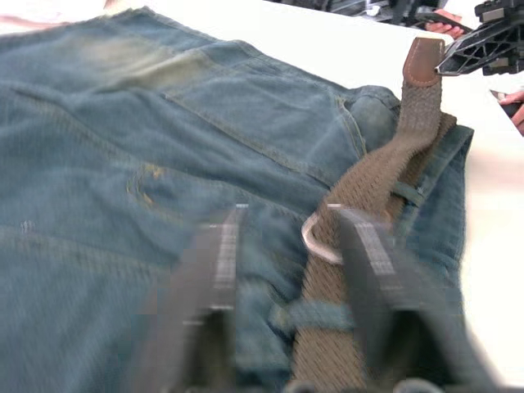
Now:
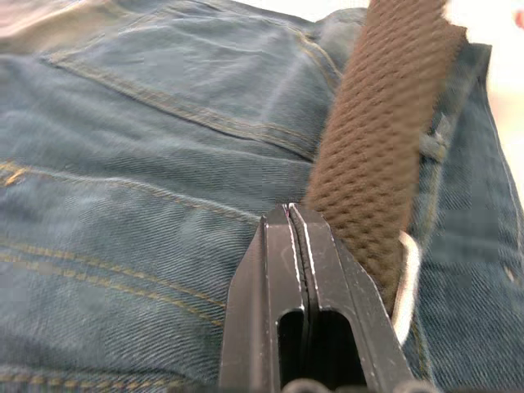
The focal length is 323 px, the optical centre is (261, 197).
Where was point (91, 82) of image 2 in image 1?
[194, 116]
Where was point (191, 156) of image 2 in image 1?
[262, 176]
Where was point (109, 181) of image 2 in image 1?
[216, 182]
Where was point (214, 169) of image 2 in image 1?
[277, 186]
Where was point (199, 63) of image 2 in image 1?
[265, 112]
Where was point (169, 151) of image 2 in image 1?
[249, 170]
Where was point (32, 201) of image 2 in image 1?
[173, 187]
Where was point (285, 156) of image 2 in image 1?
[318, 185]
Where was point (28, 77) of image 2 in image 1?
[155, 107]
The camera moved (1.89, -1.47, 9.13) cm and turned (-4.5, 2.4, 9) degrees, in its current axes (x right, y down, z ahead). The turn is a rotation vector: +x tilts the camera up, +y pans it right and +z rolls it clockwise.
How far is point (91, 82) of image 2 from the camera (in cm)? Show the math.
Same point in image 1: (194, 116)
Lens distortion: small
Without the rotation = (194, 116) rotated by (4.5, -2.4, -9) degrees = (164, 101)
Parallax in x = 164 - 91 = 73 px
Pixels from centre = 164 - 261 = -97 px
Depth = (focal length × move right - pixels from centre × move ahead) / parallax = (323 × 1.89 - (-97) × 9.13) / 73 = (610.47 - (-885.61)) / 73 = 1496.08 / 73 = 20.5 cm
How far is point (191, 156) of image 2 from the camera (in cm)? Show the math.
Same point in image 1: (262, 176)
Lens distortion: small
Without the rotation = (262, 176) rotated by (4.5, -2.4, -9) degrees = (243, 152)
Parallax in x = 243 - 191 = 52 px
Pixels from centre = 243 - 261 = -18 px
Depth = (focal length × move right - pixels from centre × move ahead) / parallax = (323 × 1.89 - (-18) × 9.13) / 52 = (610.47 - (-164.34)) / 52 = 774.81 / 52 = 14.9 cm
